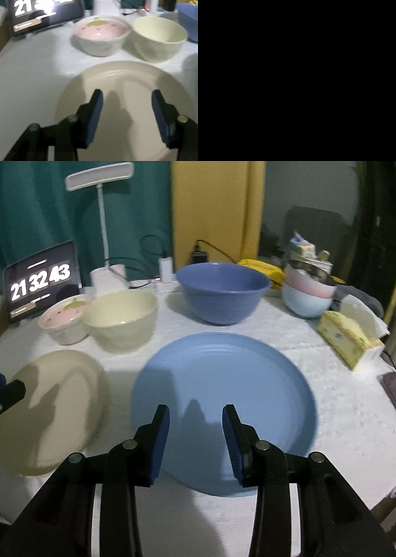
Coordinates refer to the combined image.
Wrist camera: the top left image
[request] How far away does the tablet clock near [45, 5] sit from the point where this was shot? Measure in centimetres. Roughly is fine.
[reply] 34 centimetres.
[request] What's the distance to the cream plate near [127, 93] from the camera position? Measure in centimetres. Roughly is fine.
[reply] 22 centimetres.
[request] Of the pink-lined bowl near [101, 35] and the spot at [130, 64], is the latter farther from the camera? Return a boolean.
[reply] False
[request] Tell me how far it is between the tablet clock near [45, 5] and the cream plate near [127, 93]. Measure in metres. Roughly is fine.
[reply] 0.35 metres.
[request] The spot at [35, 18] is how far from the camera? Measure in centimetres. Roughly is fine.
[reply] 34 centimetres.
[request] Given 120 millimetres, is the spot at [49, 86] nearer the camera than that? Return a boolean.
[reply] False
